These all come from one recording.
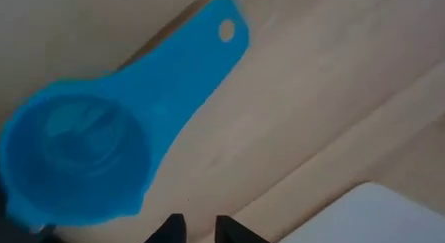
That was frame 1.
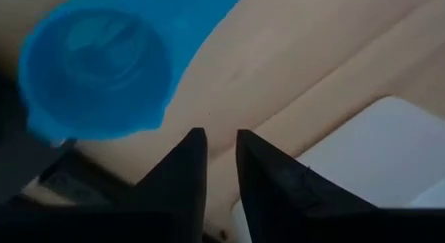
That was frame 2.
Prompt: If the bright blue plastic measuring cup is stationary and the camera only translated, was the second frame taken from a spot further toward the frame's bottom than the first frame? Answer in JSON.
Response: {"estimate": "yes"}

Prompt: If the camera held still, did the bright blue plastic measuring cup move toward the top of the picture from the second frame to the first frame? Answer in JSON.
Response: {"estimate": "no"}

